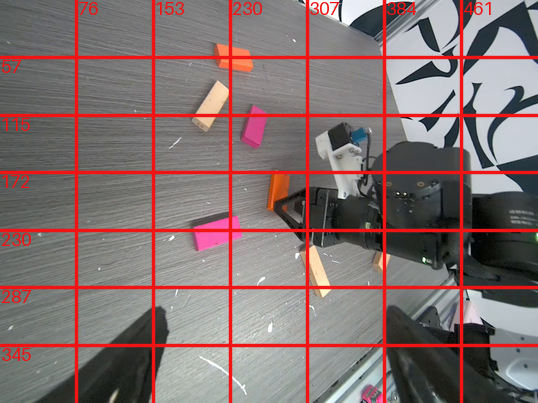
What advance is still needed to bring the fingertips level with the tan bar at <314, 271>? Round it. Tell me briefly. 21 cm in the pointing direction.
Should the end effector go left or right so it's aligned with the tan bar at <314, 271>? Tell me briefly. Right, as far as I can tell.
